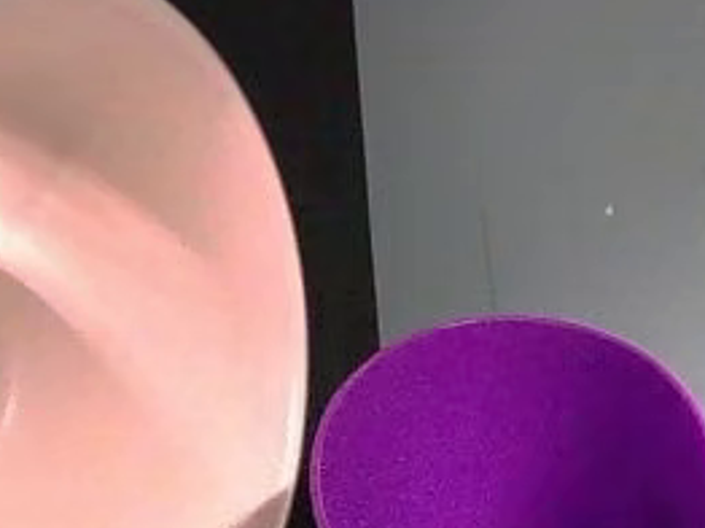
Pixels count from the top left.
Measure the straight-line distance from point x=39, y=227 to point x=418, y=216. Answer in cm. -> about 53.6 centimetres
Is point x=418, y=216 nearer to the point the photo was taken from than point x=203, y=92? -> nope
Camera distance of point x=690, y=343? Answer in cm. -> about 68.7 centimetres
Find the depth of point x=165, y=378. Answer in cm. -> about 24.8 centimetres
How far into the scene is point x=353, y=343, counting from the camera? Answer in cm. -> about 43.2 centimetres
